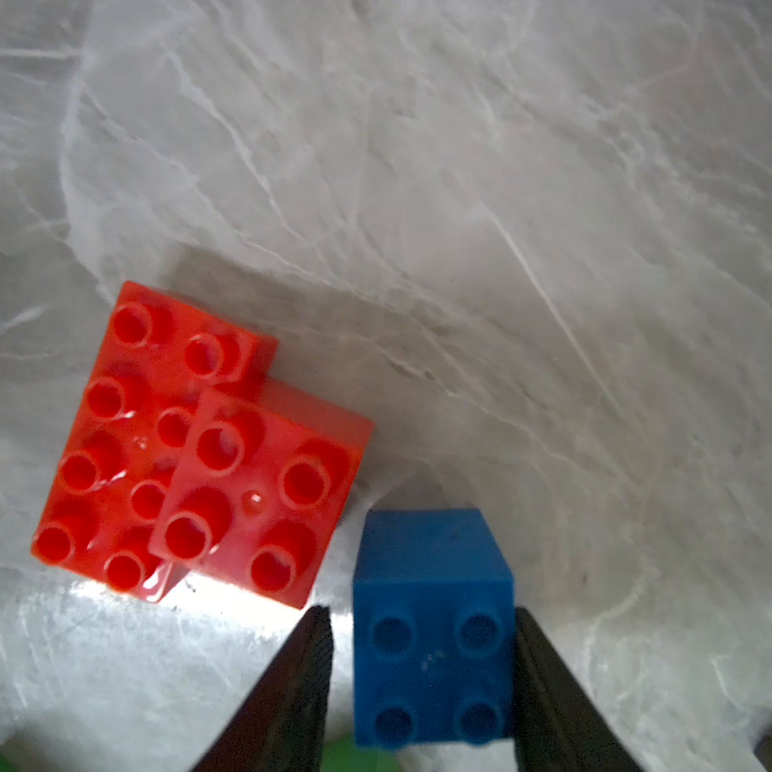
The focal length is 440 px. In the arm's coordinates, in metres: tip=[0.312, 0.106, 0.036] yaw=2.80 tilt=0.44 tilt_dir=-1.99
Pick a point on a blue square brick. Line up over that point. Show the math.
Blue square brick: pixel (431, 641)
Spot straight below the gripper: (418, 632)
Offset right in the image: about 0.002 m
Offset up in the image: about 0.006 m (as if seen from straight overhead; perspective puts the point's pixel below the landing spot)
Image right, in the arm's axes = (cos(yaw), sin(yaw)) = (cos(2.80), sin(2.80)) = (-0.942, 0.335)
Image up, in the arm's axes = (-sin(yaw), cos(yaw)) = (-0.335, -0.942)
Move = offset right * image right + offset up * image up = 0.002 * (-0.942, 0.335) + 0.006 * (-0.335, -0.942) = (-0.004, -0.005) m
Target = tip + move = (0.312, 0.106) + (-0.004, -0.005) = (0.308, 0.101) m
Distance to move = sqrt((-0.004)^2 + (-0.005)^2) = 0.006 m
Lined up already (within 0.02 m)? 0.006 < 0.02, so yes
